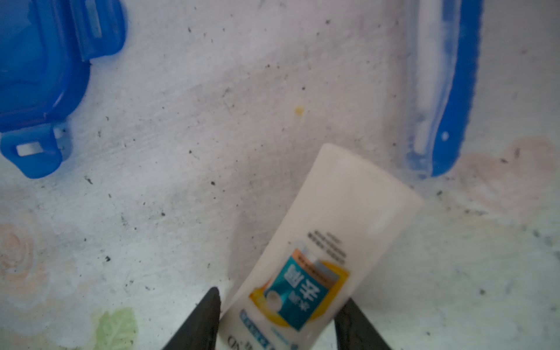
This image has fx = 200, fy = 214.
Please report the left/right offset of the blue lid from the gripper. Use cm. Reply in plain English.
The lateral move that lines the hand up with the blue lid is 12 cm left.
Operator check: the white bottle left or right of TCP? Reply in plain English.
To grasp the white bottle, the jaws have to slide right.
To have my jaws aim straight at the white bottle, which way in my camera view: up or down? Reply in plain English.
Aiming the end effector at the white bottle requires, in the camera image, a move up.
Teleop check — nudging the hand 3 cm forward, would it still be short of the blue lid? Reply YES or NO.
YES
